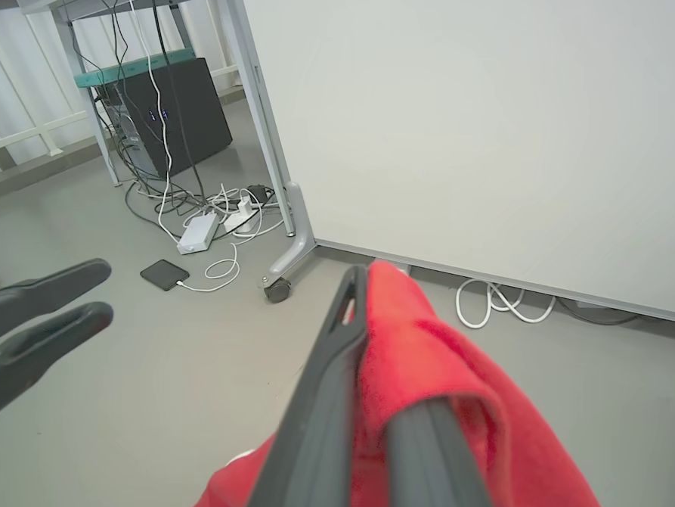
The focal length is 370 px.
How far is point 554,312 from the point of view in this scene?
72.5 cm

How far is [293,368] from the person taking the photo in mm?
748

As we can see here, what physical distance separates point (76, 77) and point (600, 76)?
1.82 meters

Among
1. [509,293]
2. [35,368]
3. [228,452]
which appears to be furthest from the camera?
[509,293]

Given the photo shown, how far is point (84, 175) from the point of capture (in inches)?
88.08

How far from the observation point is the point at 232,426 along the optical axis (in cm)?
67.6

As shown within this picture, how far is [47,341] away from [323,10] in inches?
26.69

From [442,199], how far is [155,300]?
2.698ft

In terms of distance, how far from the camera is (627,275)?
0.58 m

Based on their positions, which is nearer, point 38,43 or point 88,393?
point 88,393

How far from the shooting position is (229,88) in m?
2.83

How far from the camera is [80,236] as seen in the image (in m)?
1.52

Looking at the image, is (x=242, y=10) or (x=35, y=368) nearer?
(x=35, y=368)

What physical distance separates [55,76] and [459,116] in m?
2.58

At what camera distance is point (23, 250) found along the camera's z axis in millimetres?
1520

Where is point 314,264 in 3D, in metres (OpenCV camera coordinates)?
(-0.064, 0.030, 1.036)

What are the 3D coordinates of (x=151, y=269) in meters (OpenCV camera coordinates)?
(-0.578, 0.051, 1.195)

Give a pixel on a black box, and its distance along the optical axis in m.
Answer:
[172, 116], 1.826 m
